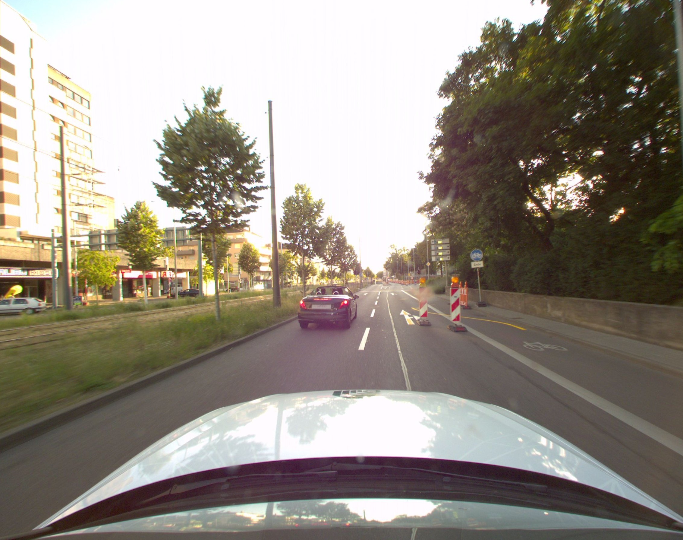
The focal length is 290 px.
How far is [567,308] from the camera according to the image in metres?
8.47

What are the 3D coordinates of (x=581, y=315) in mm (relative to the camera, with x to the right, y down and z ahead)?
(6677, 1241, 7846)

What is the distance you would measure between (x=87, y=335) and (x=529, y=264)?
16.0m

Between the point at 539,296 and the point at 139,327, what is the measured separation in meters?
13.1

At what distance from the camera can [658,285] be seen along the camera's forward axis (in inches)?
287

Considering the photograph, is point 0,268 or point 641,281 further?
point 0,268

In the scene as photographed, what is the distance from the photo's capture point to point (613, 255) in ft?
29.4

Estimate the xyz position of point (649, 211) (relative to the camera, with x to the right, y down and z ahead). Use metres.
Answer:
(8.05, -1.51, 7.40)

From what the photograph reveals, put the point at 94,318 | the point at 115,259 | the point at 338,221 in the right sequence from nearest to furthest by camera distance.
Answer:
1. the point at 94,318
2. the point at 338,221
3. the point at 115,259

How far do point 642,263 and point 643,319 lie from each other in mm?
2576

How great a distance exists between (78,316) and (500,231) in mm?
22121

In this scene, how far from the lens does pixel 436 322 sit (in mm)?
9905

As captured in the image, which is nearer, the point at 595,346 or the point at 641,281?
the point at 595,346

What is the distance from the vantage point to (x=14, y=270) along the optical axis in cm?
3095

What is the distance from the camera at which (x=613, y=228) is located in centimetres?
783

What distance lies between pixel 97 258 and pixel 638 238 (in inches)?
1656

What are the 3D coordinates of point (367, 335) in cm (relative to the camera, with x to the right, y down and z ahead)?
(73, 180, 804)

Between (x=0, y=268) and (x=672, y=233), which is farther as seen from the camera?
(x=0, y=268)

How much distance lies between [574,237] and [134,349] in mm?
12576

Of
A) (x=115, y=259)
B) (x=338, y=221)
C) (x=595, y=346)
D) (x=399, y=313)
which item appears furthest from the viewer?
(x=115, y=259)

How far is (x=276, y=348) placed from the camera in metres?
6.75

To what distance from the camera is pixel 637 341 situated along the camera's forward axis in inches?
234

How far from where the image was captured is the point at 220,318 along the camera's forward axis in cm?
911
